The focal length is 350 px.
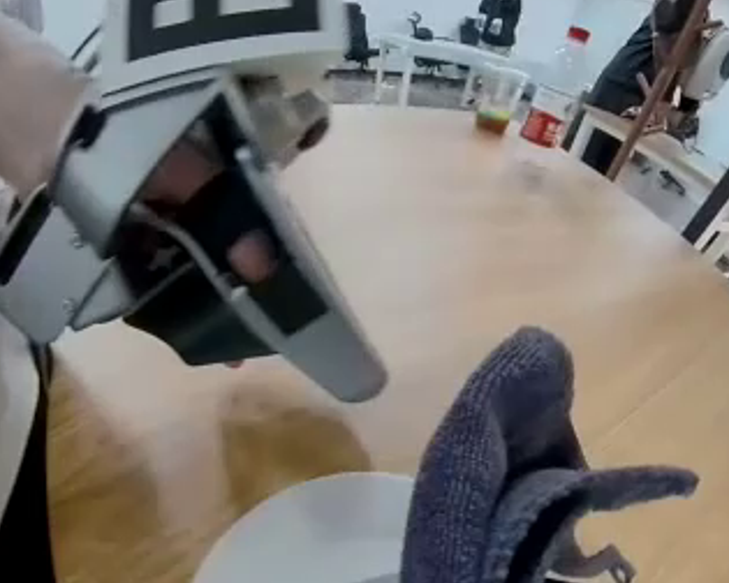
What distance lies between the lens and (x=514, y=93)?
23.70 inches

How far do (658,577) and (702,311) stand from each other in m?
0.340

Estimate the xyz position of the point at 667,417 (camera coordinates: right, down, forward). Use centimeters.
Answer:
(21.9, 8.0, 18.2)

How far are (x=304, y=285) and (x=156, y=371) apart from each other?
0.147m

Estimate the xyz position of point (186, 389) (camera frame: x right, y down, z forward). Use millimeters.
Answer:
(-105, 51, 197)

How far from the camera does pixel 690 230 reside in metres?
0.539

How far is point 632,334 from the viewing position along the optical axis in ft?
0.819

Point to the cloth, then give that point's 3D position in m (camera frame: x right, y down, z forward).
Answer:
(487,530), at (0.025, 0.051, 0.060)

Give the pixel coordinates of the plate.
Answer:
(281, 544)

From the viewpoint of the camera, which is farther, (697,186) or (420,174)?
(697,186)

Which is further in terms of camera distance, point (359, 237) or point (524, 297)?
point (359, 237)

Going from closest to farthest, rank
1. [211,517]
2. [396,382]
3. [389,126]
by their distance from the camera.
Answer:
[211,517]
[396,382]
[389,126]

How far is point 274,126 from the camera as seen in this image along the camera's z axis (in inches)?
4.54

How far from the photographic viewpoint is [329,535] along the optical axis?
12.7 cm

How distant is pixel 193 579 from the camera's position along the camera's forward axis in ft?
0.390

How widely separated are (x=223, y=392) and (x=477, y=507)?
0.562ft

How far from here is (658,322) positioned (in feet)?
0.876

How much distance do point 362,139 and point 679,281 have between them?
46.8cm

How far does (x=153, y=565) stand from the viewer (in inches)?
4.85
